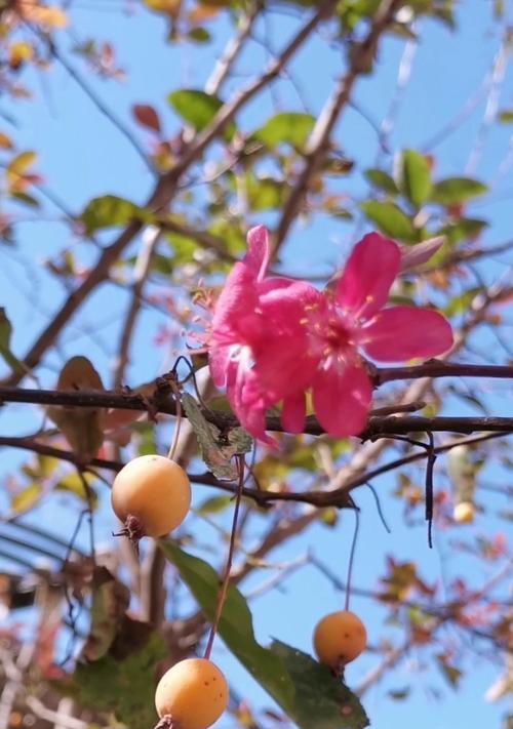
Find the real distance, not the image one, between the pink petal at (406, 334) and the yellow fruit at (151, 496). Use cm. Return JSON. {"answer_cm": 5.1}
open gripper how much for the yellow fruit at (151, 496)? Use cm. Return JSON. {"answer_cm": 1.3}
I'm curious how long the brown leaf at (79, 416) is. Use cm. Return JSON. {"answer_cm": 2.2}
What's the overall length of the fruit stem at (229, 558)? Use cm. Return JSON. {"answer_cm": 3.4}
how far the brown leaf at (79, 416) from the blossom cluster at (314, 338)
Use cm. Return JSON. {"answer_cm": 6.8}
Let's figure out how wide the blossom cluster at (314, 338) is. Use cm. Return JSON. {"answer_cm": 3.9}
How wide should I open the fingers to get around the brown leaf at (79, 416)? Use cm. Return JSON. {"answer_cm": 1.1}
